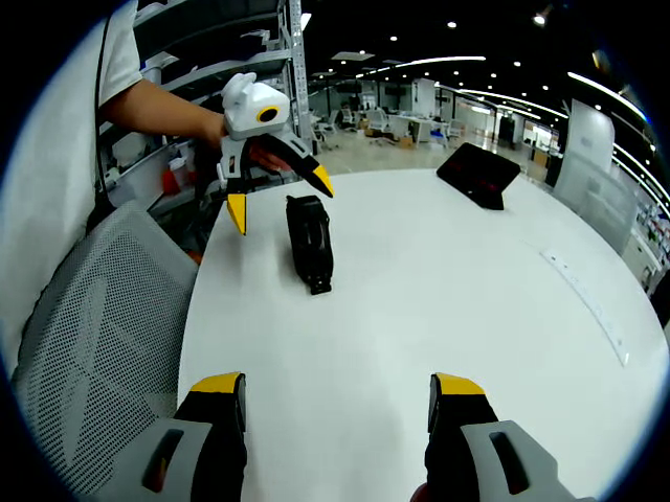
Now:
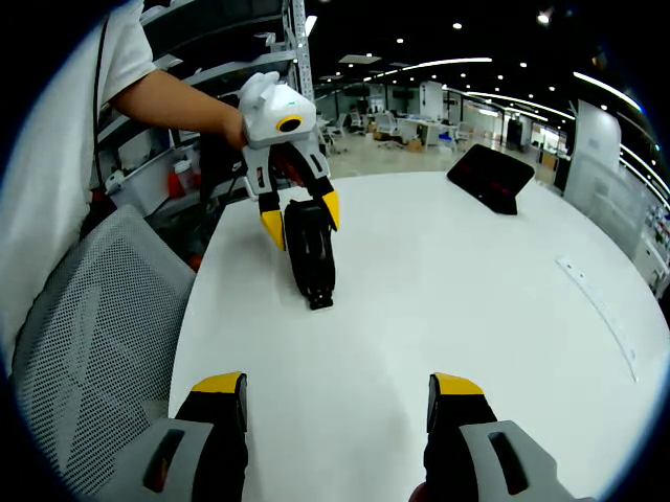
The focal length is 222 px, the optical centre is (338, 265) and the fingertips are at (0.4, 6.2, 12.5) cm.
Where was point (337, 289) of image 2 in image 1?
[335, 277]
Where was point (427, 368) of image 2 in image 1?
[425, 366]
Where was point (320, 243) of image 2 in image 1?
[320, 234]
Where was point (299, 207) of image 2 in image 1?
[301, 201]
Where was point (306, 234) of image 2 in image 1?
[308, 226]
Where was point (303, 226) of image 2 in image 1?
[303, 219]
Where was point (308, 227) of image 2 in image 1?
[309, 220]
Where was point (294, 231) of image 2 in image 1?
[296, 224]
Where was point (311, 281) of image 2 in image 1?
[311, 271]
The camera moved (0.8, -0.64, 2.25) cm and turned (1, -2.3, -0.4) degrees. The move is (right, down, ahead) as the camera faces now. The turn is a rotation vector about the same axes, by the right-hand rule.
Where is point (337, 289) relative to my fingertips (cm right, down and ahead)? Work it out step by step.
In image 1: (335, 277)
Lens distortion: small
Corrected for the turn = (335, 277) rotated by (-1, 2.3, 0.4) degrees = (344, 281)
Shift in y = 281 − 289 = -8 px, too small to triangulate
Estimated depth ≈ 25.3 cm
Right of the camera = (x − centre x) × depth ÷ focal length = (337 − 338) × 25.3 ÷ 222 = -0.1 cm
Down from the camera = (y − centre y) × depth ÷ focal length = (289 − 265) × 25.3 ÷ 222 = 2.7 cm
From the fingertips = (right, down, depth) − fingertips = (-0.1, 2.7, 25.3) − (0.4, 6.2, 12.5) = (-0.5, -3.5, 12.8) cm
If I closed now, would that point be between the fingertips? no
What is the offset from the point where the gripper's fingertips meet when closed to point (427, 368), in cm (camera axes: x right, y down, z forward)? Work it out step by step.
In image 1: (425, 366)
Lens distortion: too large to triangulate
Estimated depth ≈ 17.0 cm
Right of the camera ≈ 7.9 cm
Down from the camera ≈ 9.1 cm
From the fingertips = (right, down, depth) − fingertips = (7.9, 9.1, 17.0) − (0.4, 6.2, 12.5) = (7.5, 2.9, 4.5) cm
If I closed now, would that point be between the fingertips? no
